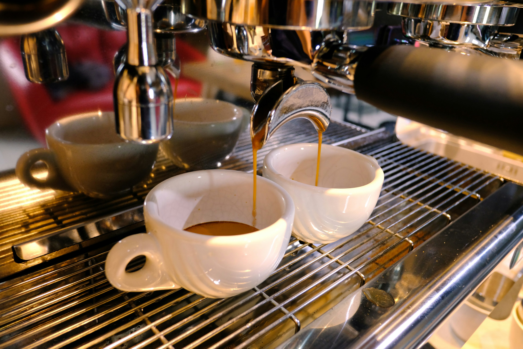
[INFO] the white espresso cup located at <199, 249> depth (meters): 0.226
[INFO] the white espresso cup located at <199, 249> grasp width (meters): 0.053
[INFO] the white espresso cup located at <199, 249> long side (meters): 0.082
